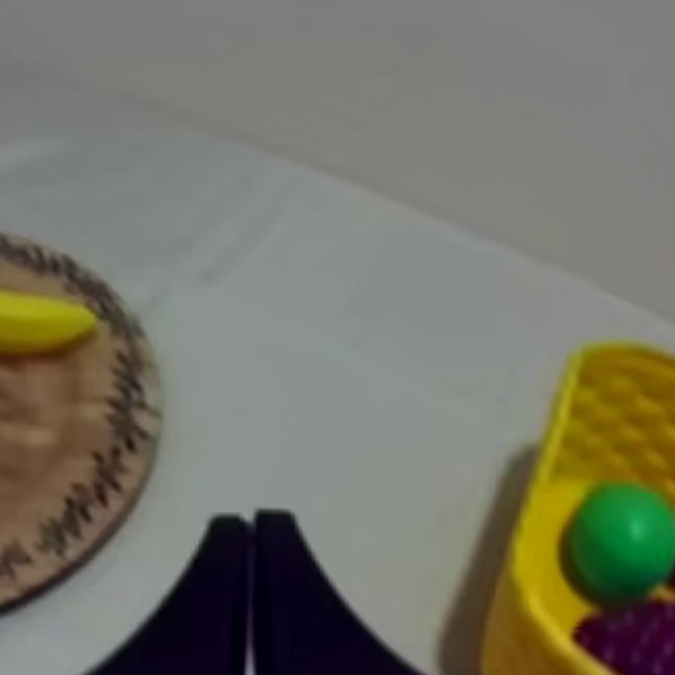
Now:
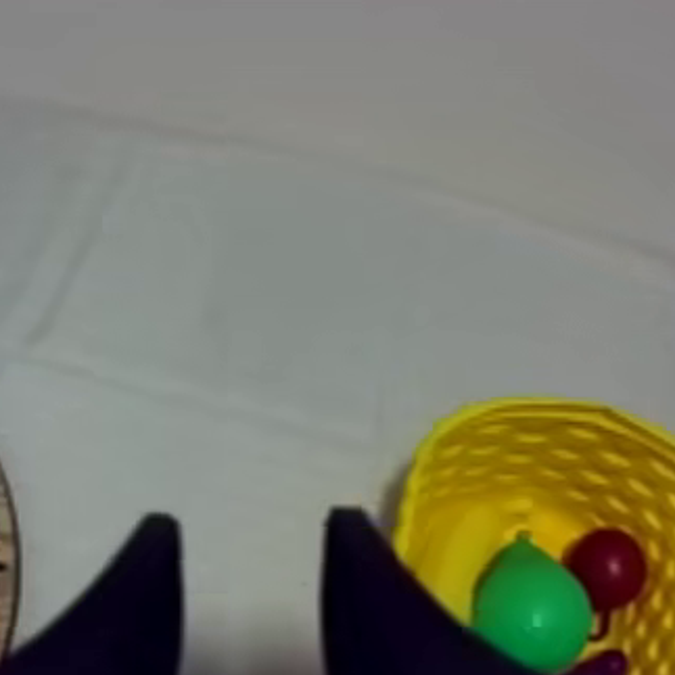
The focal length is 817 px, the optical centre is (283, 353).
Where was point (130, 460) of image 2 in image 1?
[278, 386]
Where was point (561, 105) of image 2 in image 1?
[674, 190]
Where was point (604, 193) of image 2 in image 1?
out of view
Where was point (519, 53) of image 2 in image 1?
[647, 138]
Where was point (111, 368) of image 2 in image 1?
[270, 317]
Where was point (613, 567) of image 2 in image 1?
out of view
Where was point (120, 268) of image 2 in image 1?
[286, 251]
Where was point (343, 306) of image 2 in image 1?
[476, 321]
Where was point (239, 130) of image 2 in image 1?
[399, 180]
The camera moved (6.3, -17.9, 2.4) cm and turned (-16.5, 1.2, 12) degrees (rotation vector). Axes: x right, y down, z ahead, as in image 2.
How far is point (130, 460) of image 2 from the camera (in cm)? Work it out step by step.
In image 1: (278, 386)
Lens distortion: small
Without the rotation = (278, 386) rotated by (16.5, -1.2, -12) degrees = (242, 150)
Parallax in y = 150 - 460 = -310 px
Pixels from centre = 150 - 353 = -203 px
Depth = (focal length * move down - pixels from centre * move ahead) / parallax = (817 * (-17.9) - (-203) * 2.4) / (-310) = (-14624.3 - (-487.2)) / (-310) = -14137.1 / (-310) = 45.6 cm
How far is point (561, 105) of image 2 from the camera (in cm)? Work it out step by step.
In image 1: (674, 190)
Lens distortion: too large to triangulate
Depth ~ 47.8 cm
